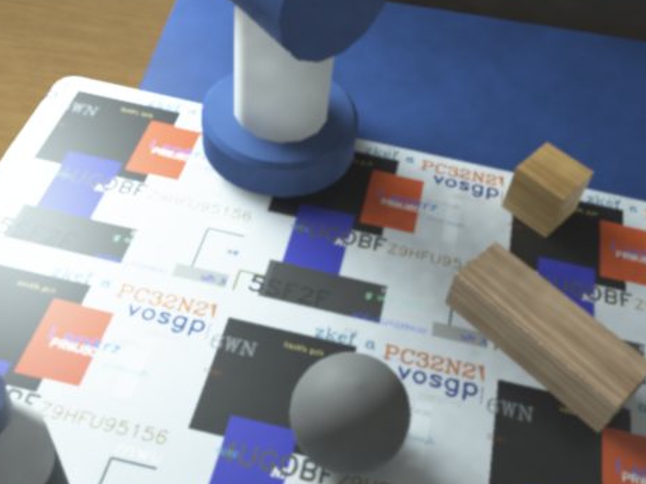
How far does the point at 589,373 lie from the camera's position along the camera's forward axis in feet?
1.547

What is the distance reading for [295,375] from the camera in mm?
492

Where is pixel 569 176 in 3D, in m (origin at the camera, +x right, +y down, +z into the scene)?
(0.176, -0.047, 0.567)

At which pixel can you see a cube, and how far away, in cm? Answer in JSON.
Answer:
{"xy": [546, 188], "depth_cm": 55.7}

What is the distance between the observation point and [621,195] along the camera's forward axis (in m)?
0.619

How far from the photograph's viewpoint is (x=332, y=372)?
42.2 cm

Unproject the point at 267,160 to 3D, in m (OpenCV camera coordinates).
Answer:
(-0.038, -0.057, 0.559)

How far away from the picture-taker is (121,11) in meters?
2.112

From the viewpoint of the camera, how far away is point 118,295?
1.701ft

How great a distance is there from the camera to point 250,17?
0.488m

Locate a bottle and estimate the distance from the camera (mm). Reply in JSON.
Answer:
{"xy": [2, 472], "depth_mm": 325}

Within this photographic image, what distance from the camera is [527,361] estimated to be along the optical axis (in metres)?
0.501

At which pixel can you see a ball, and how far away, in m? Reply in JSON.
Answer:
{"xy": [350, 414], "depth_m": 0.408}
